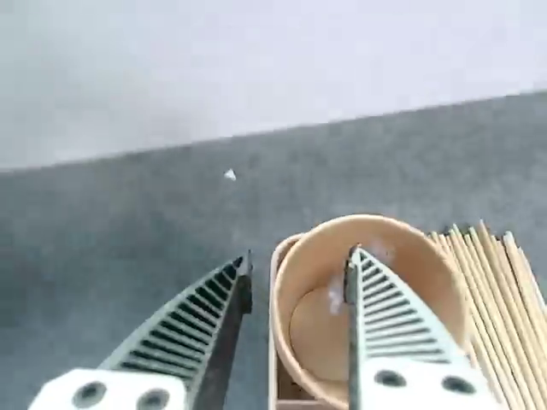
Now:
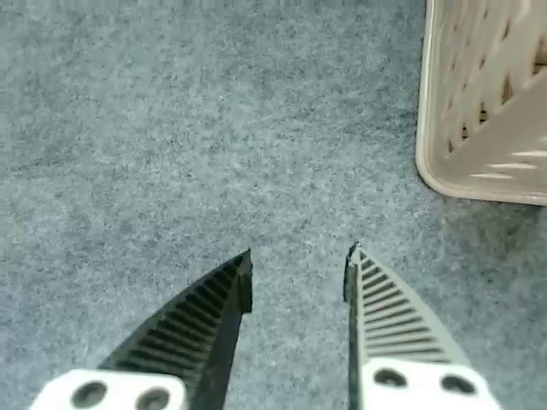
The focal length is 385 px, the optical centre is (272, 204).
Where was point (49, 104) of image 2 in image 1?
out of view
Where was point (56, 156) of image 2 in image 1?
out of view
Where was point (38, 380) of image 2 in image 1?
out of view
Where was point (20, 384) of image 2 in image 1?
out of view
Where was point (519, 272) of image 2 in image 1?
out of view
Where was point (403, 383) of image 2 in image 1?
on the gripper
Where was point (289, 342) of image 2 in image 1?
out of view
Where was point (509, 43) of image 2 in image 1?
out of view
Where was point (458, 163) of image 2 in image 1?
out of view
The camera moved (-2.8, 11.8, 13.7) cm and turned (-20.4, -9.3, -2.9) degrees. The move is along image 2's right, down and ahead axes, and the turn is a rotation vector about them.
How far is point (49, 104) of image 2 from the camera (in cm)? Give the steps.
Same point in image 1: out of view, so can't triangulate
Depth by eye ≈ 20.8 cm
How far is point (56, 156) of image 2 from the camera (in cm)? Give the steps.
Same point in image 1: out of view, so can't triangulate
Depth by eye ≈ 20.3 cm
